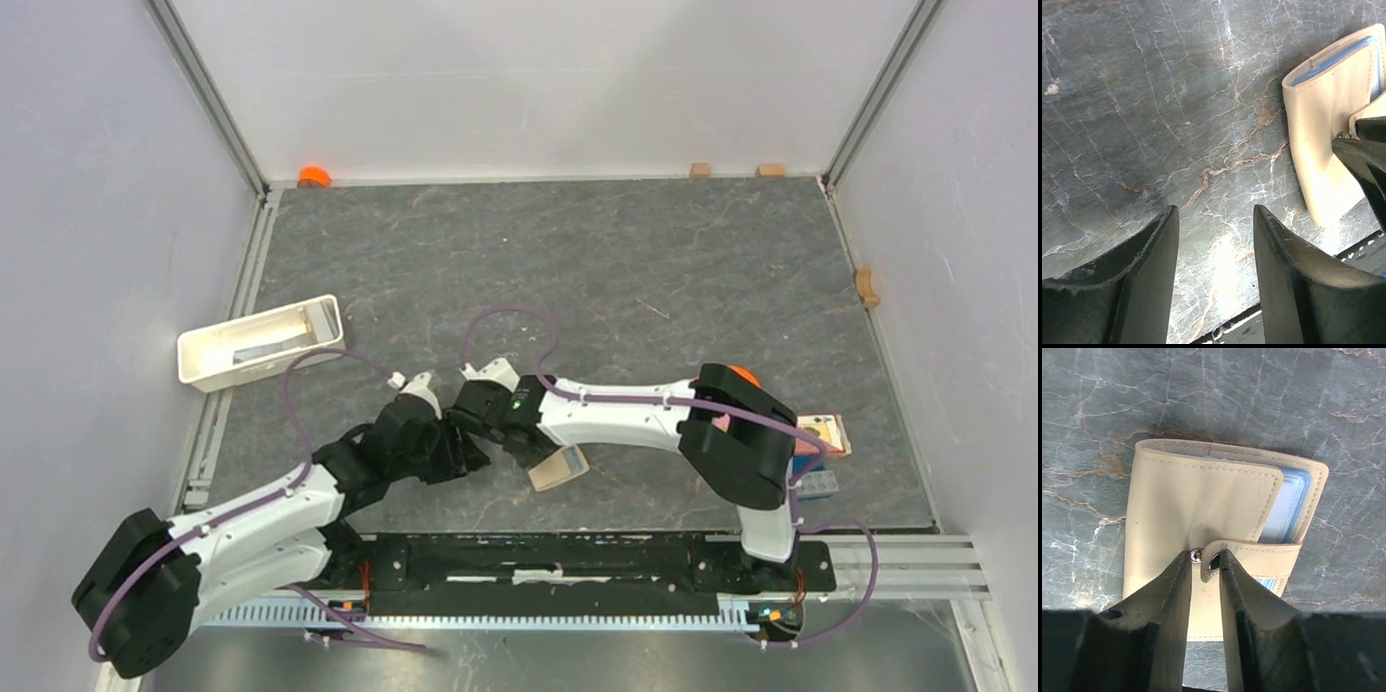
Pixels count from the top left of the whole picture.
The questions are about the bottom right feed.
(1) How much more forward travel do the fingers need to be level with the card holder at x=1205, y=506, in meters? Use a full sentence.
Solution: The axial distance from the jaws to the card holder at x=1205, y=506 is 0.011 m.
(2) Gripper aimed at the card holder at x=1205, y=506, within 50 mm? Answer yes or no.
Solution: yes
